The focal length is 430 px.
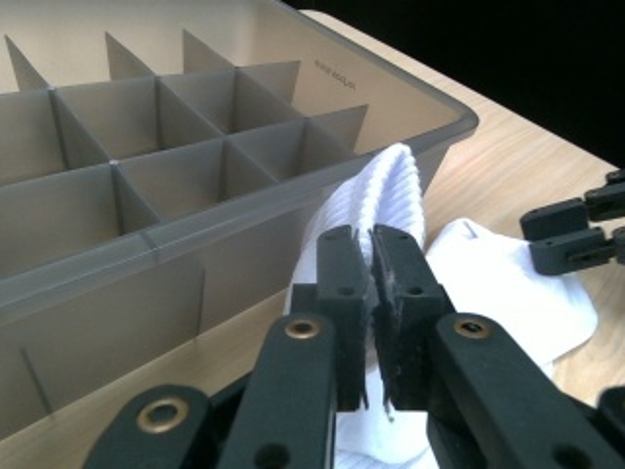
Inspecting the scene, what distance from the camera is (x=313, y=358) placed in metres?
0.063

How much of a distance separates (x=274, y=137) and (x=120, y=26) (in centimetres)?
15.0

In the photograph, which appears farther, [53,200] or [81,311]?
[53,200]

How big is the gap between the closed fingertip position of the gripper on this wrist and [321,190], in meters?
0.054

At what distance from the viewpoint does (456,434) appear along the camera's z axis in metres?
0.069

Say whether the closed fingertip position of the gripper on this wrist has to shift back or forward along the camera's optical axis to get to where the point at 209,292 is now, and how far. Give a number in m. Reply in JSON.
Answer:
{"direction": "forward", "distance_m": 0.055}

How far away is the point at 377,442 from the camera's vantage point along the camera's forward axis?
0.165 meters

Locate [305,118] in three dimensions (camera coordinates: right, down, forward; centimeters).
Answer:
(-0.4, -7.1, 26.0)

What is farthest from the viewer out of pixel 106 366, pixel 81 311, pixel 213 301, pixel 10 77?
pixel 10 77

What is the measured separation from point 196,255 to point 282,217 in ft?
0.121

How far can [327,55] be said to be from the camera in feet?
1.018

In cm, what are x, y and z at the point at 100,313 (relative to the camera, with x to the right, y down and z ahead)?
(-6.6, 2.5, 13.2)

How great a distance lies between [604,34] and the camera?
0.653 metres

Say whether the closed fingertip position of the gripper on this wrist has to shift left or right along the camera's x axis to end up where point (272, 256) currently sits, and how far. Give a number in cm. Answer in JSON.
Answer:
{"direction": "left", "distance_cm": 3.0}

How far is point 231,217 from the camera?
0.137m

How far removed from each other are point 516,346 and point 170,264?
0.108 m

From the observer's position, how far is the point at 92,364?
0.492 ft

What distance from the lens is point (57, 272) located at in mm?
106

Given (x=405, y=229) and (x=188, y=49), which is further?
(x=188, y=49)

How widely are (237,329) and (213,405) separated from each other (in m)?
0.137

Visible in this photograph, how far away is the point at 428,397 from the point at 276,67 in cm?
28.5

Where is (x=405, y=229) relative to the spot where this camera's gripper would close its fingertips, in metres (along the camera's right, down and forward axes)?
(0.019, -0.009, 0.027)

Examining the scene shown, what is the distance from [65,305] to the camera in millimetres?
120

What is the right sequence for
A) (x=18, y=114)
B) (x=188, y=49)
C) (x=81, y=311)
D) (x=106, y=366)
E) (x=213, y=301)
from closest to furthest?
(x=81, y=311) < (x=106, y=366) < (x=213, y=301) < (x=18, y=114) < (x=188, y=49)

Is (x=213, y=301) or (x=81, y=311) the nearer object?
(x=81, y=311)

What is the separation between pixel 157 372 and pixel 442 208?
0.732ft

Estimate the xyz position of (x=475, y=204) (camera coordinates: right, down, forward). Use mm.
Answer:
(127, -23, 326)
